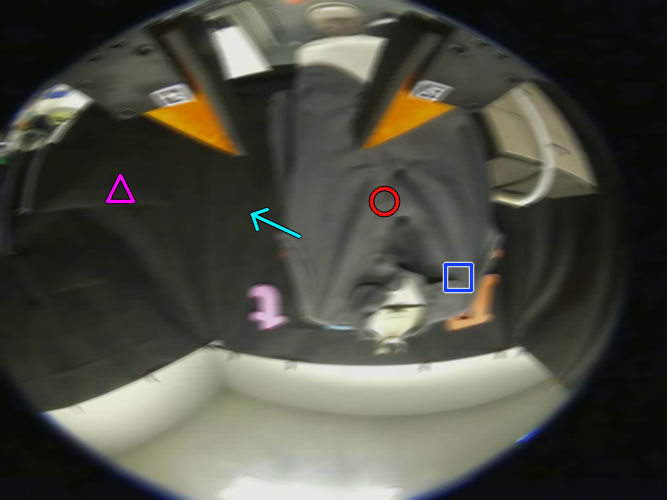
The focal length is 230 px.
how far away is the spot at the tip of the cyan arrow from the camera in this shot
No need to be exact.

104 centimetres.

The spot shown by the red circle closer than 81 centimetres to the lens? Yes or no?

Yes.

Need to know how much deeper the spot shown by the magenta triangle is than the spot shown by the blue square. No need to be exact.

21 centimetres.

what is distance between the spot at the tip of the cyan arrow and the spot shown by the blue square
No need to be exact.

94 centimetres.

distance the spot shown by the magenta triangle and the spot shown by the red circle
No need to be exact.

106 centimetres.

